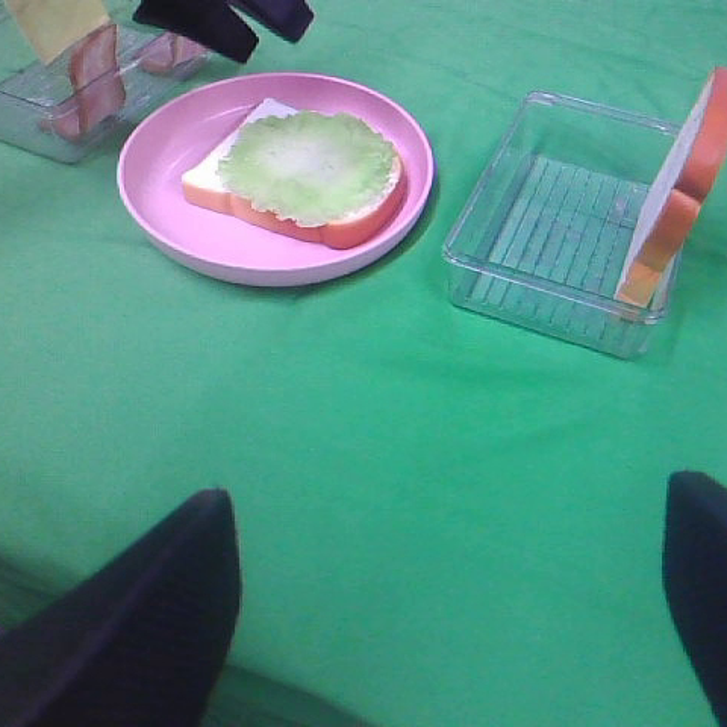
Prompt: Across, is the slice seen at (308,174) bigger than 300 mm?
[a] Yes
[b] No
Response: [b] No

Prompt: Distance between the plate seen at (220,246) and the slice seen at (308,174) please
[a] 45 mm
[b] 189 mm
[c] 73 mm
[d] 118 mm
Response: [c] 73 mm

